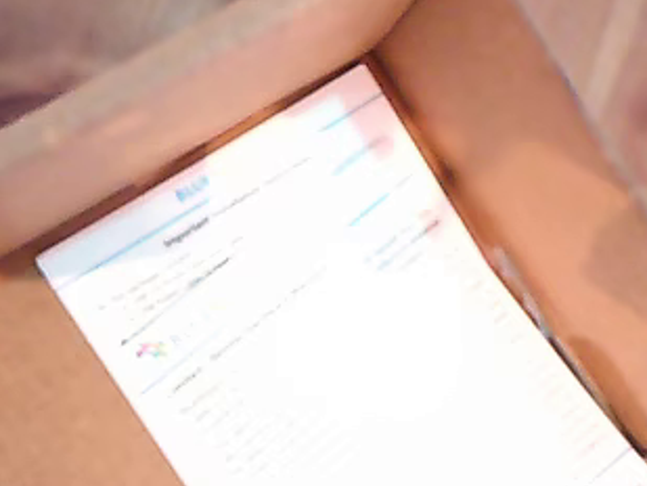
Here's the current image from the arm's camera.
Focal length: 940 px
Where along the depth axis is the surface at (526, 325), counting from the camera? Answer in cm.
About 19.8 cm.
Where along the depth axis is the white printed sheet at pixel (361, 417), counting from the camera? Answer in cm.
About 19.2 cm.
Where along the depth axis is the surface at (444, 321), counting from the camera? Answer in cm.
About 19.5 cm.
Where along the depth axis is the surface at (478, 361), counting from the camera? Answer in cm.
About 19.6 cm.
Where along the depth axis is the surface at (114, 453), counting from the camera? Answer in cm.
About 18.4 cm.
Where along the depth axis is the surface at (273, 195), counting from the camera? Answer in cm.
About 19.1 cm.
